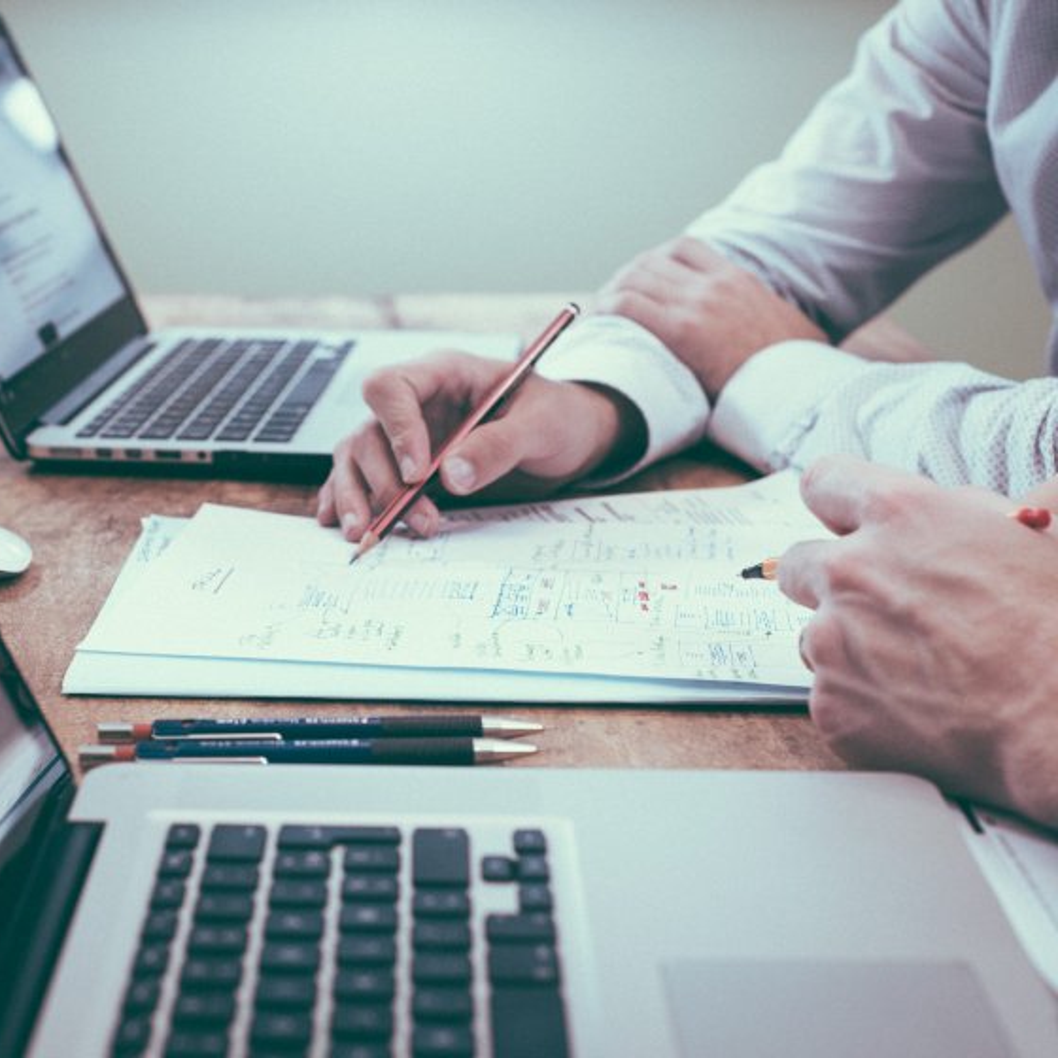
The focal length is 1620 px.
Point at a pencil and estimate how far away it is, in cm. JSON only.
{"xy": [1017, 514], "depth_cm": 52.0}
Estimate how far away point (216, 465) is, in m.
0.732
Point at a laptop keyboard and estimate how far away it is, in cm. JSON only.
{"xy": [344, 945], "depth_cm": 41.8}
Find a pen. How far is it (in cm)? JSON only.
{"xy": [314, 750], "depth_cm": 50.5}
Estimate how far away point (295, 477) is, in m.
0.728
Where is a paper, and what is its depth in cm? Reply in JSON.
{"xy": [467, 605], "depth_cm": 58.8}
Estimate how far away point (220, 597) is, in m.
0.598
